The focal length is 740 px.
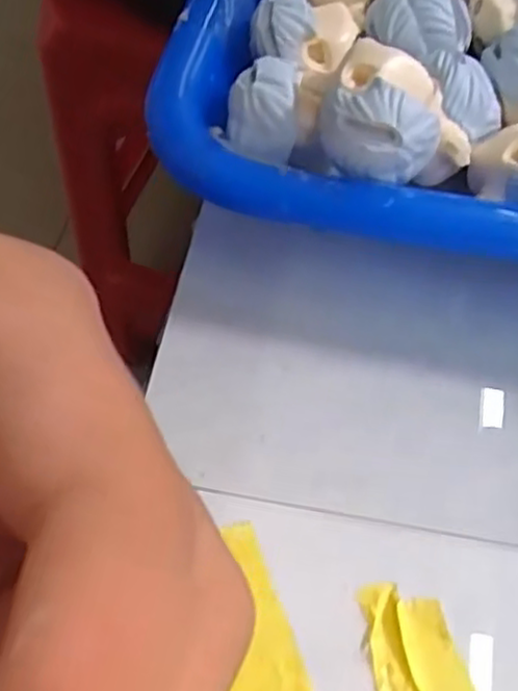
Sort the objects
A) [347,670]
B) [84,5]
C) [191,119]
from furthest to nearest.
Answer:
[84,5] > [191,119] > [347,670]

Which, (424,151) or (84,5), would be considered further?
(84,5)

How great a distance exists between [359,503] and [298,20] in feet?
0.332

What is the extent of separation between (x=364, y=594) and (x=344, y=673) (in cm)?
1.3

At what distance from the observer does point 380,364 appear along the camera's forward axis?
15.5 cm

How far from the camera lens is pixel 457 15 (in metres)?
0.160

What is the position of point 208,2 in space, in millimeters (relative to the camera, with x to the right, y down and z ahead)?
(-11, -77, 164)

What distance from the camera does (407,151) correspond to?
13.5cm

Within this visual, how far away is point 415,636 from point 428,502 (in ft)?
0.081

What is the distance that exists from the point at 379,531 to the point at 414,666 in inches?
0.94

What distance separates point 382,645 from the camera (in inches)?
5.12

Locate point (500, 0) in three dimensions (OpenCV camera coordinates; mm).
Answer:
(57, -81, 168)

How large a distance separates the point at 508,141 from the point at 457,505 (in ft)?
0.242

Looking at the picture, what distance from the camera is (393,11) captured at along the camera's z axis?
16.3 centimetres

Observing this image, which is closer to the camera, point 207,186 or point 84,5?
point 207,186

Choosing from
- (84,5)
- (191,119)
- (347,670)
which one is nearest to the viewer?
(347,670)

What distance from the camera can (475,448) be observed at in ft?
0.482

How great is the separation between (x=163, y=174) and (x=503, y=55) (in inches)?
3.09

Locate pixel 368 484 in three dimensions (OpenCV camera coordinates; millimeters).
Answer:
(21, 27, 145)

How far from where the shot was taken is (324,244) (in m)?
0.146

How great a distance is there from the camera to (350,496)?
143 mm

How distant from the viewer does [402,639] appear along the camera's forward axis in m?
0.130
